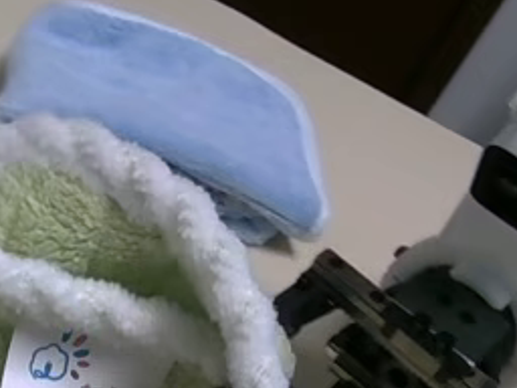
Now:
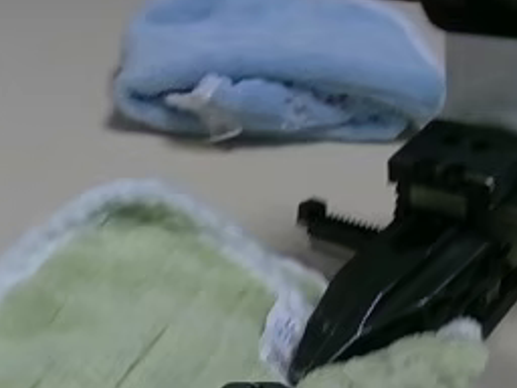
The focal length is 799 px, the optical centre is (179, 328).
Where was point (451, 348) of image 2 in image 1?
out of view
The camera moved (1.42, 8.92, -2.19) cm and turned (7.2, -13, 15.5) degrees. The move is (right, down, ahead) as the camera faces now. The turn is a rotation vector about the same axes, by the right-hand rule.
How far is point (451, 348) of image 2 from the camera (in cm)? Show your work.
Match in image 1: out of view, so can't triangulate
Depth ≈ 23.1 cm
